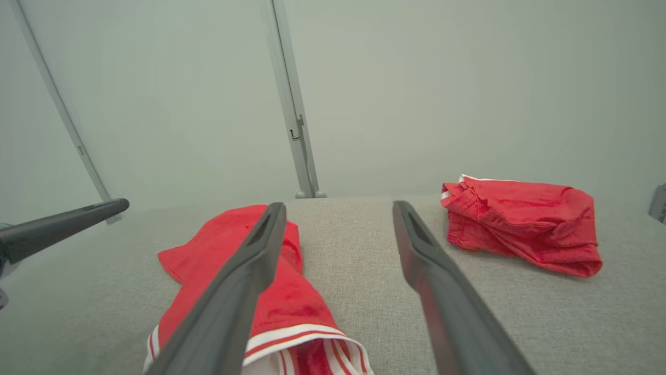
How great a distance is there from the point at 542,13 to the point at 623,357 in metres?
0.639

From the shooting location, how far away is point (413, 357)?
223 millimetres

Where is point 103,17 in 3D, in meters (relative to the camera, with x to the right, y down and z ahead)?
(-0.706, -0.523, 0.787)

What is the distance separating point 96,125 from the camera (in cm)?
96.0

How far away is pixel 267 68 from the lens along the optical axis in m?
0.740

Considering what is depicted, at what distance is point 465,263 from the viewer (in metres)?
0.302

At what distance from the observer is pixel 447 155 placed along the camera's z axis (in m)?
0.718

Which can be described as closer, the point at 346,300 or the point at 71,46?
the point at 346,300

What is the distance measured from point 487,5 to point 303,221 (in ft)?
1.950

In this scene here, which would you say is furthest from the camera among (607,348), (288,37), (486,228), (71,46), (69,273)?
(71,46)

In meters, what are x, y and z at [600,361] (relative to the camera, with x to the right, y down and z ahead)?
(0.203, 0.132, 0.195)

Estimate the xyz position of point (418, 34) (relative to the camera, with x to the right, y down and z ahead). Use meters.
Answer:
(0.198, -0.352, 0.623)

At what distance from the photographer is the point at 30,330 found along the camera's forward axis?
12.95 inches

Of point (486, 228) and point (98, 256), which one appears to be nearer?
point (486, 228)

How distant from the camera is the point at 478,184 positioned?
1.187 feet

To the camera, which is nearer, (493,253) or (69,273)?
(493,253)

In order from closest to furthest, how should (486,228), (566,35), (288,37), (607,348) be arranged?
(607,348) < (486,228) < (566,35) < (288,37)

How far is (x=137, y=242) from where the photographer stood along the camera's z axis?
488mm

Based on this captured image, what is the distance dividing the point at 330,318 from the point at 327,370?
0.132ft

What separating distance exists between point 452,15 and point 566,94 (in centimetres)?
30.7

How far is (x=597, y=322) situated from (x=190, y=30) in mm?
988

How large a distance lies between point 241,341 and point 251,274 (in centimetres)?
1.8

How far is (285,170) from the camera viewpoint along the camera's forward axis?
856 millimetres
